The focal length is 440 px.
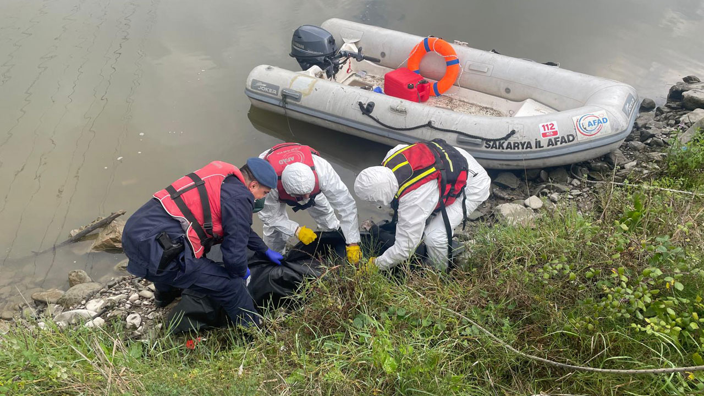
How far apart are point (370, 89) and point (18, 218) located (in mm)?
4058

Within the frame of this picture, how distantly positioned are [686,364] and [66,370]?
2633 mm

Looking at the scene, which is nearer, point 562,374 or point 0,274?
point 562,374

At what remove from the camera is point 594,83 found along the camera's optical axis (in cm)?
467

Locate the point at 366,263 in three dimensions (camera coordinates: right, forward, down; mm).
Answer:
(88, 2670, 392)

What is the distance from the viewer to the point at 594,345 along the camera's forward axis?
1992 mm

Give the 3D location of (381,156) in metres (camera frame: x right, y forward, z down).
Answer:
(0.34, 5.10, -0.48)

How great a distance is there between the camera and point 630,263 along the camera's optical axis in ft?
7.09

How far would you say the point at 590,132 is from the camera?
13.4ft

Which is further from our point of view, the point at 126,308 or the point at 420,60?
the point at 420,60

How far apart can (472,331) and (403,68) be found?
13.2 feet

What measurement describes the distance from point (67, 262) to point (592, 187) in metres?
4.82

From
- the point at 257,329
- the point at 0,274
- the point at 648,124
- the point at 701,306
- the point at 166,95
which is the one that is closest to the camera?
the point at 701,306

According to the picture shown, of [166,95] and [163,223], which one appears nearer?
[163,223]

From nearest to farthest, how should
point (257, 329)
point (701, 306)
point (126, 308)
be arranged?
point (701, 306), point (257, 329), point (126, 308)

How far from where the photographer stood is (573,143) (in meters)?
4.12

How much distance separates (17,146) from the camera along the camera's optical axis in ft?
17.2

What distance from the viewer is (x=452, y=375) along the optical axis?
1.88 m

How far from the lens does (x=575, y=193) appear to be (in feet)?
13.4

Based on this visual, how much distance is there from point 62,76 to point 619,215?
706cm

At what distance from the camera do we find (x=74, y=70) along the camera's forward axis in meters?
6.43

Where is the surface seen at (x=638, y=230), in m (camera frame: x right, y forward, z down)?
(1.61, 2.50, 0.18)

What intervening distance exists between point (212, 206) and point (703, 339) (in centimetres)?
235
